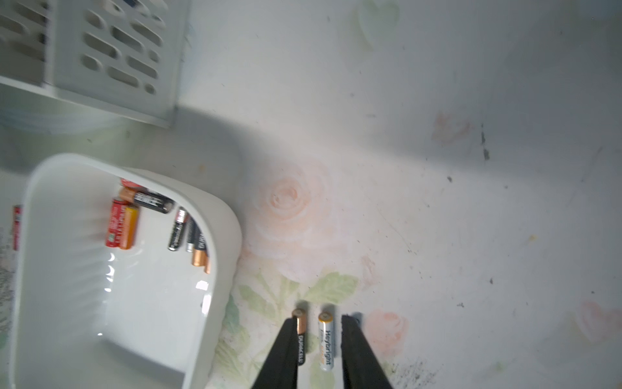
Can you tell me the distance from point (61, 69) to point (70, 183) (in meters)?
0.098

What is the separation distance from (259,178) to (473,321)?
0.762ft

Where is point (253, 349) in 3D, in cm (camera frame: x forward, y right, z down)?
(23.0, -6.2, 14.8)

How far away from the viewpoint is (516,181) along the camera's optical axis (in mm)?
181

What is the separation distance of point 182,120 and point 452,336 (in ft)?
1.056

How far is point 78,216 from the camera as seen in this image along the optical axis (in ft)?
0.660

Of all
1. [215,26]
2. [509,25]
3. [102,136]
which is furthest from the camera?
[102,136]

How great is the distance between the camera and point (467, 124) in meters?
0.182

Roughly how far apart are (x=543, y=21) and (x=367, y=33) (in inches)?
5.21

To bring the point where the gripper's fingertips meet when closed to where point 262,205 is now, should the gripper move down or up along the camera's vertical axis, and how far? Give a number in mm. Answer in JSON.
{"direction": "up", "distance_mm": 45}

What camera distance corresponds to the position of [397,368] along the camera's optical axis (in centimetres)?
21.2

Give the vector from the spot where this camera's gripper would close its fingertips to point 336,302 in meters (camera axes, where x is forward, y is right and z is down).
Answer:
(0.118, 0.023, 0.043)

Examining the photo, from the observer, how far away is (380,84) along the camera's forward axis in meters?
0.189

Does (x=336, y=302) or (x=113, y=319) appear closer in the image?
(x=336, y=302)

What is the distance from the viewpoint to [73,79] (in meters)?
0.136

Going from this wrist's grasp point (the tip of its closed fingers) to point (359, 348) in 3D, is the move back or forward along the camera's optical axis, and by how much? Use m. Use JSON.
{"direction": "back", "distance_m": 0.023}

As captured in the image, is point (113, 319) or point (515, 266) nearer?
point (515, 266)

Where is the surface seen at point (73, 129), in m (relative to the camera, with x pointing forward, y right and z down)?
(0.237, -0.261, -0.071)

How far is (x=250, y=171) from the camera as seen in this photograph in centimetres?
21.1

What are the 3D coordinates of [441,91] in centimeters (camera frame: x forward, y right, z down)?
(18.3, 10.8, -8.4)

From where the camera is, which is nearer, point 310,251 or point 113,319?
point 310,251

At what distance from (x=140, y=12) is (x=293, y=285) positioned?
0.798 ft

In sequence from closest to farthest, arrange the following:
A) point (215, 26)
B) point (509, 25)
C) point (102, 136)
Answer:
point (509, 25) → point (215, 26) → point (102, 136)

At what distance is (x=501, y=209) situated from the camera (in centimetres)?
18.5

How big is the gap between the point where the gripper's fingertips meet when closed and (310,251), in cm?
11.6

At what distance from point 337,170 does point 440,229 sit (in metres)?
0.104

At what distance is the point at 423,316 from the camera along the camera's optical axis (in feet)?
0.667
